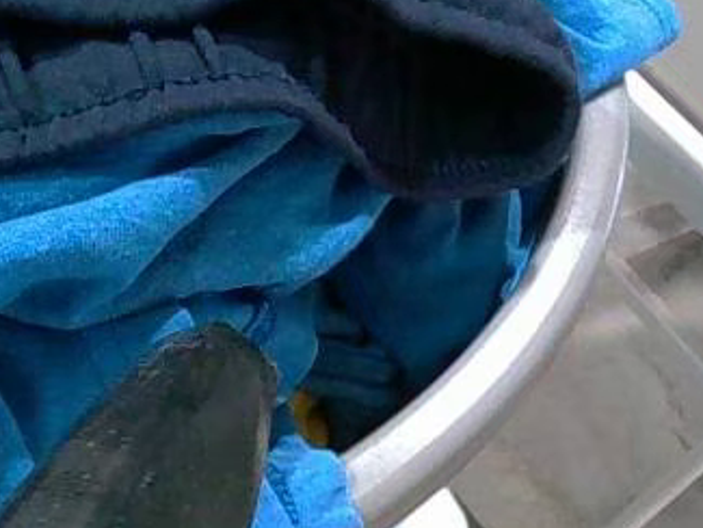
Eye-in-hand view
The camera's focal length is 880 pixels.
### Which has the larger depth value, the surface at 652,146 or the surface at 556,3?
surface at 652,146

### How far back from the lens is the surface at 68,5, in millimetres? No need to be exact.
145

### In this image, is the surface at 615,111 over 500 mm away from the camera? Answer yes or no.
No.

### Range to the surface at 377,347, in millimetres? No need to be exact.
205

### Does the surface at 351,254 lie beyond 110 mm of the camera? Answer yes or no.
Yes.

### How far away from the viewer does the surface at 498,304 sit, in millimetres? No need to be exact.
209

